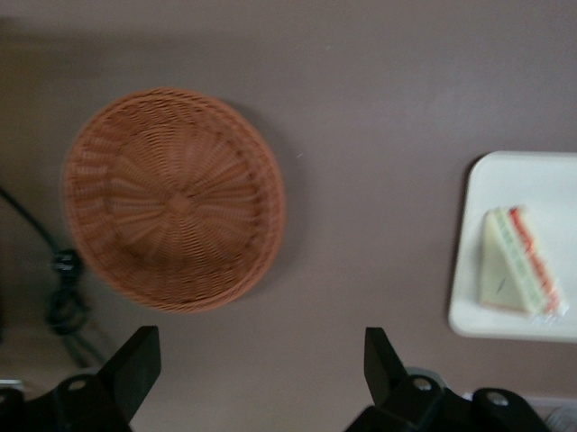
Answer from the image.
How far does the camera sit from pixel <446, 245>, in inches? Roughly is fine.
19 in
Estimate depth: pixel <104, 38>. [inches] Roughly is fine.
18 in
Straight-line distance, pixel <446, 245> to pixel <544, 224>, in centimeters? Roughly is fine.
13 cm
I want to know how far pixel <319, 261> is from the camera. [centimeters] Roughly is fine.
51 cm
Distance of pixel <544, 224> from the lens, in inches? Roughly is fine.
19 in
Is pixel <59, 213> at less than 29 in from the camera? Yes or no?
yes
